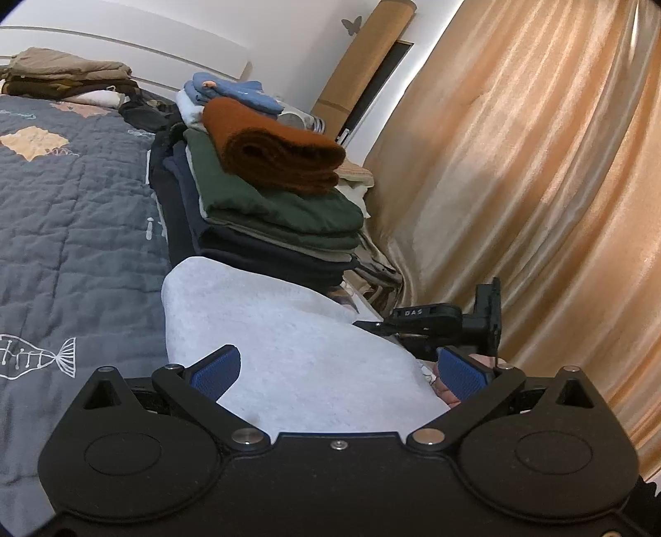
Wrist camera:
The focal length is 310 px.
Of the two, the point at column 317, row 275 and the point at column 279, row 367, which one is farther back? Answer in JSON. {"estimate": "point at column 317, row 275"}
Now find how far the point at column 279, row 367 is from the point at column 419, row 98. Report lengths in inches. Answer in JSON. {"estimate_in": 54.7}
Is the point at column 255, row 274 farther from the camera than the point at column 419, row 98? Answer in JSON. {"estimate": false}
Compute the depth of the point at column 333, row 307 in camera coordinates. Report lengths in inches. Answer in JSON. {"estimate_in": 13.7}
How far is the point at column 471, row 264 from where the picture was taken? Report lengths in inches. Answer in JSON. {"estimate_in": 38.8}
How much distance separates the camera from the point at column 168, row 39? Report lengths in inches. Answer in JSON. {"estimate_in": 39.5}
